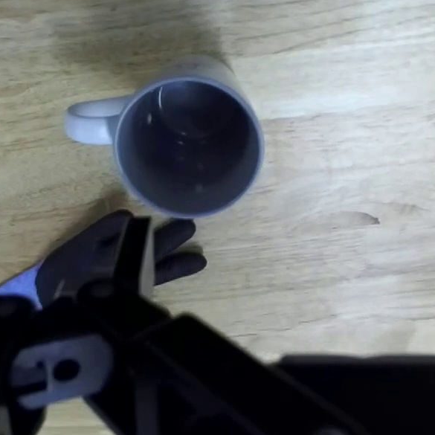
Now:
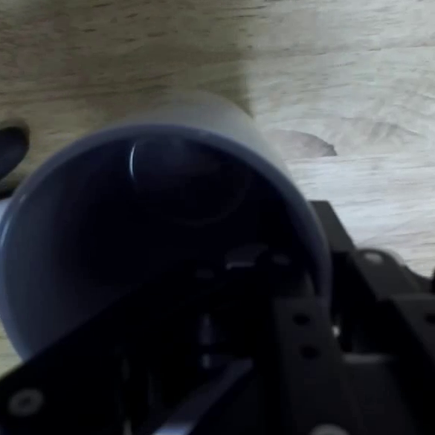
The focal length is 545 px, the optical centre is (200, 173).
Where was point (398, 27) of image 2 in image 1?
[414, 152]
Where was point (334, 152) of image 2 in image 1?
[378, 222]
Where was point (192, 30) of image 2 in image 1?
[293, 158]
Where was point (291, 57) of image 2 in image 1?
[351, 171]
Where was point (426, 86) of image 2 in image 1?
[431, 184]
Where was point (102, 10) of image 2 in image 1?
hidden
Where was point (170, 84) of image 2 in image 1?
[279, 188]
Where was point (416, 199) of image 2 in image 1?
[426, 246]
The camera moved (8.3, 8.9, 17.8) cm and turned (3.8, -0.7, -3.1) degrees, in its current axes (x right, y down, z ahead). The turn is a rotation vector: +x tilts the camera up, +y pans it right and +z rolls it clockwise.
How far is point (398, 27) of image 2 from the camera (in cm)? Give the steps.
In image 1: (414, 152)
Lens distortion: small
Corrected for the turn = (414, 152) rotated by (-3.8, 0.7, 3.1) degrees = (422, 200)
Shift in y = 200 - 27 = 173 px
Pixels from centre = 200 - 173 = 27 px
Depth = (focal length · move down - pixels from centre · move ahead) / shift = (545 · 8.9 - 27 · 17.8) / 173 = (4850.5 - 480.6) / 173 = 4369.9 / 173 = 25.3 cm
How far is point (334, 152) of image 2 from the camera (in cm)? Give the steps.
In image 1: (378, 222)
Lens distortion: small
Corrected for the turn = (378, 222) rotated by (-3.8, 0.7, 3.1) degrees = (383, 269)
Shift in y = 269 - 152 = 117 px
Pixels from centre = 269 - 173 = 96 px
Depth = (focal length · move down - pixels from centre · move ahead) / shift = (545 · 8.9 - 96 · 17.8) / 117 = (4850.5 - 1708.8) / 117 = 3141.7 / 117 = 26.9 cm
